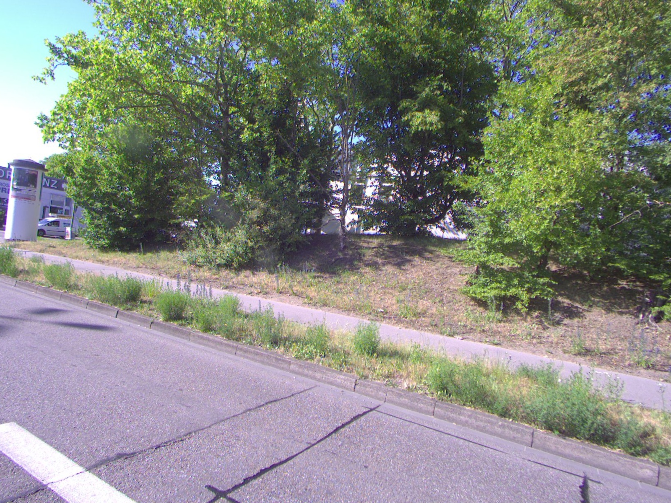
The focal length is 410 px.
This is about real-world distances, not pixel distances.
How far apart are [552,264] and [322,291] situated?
260 inches

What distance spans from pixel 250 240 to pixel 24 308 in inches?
282

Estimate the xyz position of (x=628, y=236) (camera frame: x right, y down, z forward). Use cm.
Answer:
(654, -32, 962)

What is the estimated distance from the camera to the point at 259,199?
14231mm

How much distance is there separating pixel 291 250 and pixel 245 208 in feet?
7.23

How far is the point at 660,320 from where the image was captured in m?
9.07

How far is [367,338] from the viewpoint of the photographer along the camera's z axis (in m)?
6.21

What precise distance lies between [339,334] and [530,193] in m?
5.30

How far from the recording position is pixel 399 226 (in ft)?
53.4

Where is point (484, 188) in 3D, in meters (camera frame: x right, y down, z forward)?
(4.06, -1.65, 11.59)

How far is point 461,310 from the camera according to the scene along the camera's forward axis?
10.2 metres

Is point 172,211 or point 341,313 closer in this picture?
point 341,313

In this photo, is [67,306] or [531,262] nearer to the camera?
[67,306]

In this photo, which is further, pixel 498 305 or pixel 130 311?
pixel 498 305

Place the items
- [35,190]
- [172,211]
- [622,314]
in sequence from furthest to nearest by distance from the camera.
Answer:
[35,190] > [172,211] > [622,314]

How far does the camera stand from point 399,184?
1591cm

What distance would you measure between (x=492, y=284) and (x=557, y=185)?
287cm

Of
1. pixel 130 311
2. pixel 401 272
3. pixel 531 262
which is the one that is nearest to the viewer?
pixel 130 311

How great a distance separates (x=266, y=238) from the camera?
1387 centimetres

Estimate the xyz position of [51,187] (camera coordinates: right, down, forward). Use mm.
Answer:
(-35997, -7854, 50898)

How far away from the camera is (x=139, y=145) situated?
1576cm

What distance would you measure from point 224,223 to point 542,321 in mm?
10059

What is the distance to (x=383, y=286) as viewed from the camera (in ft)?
38.7
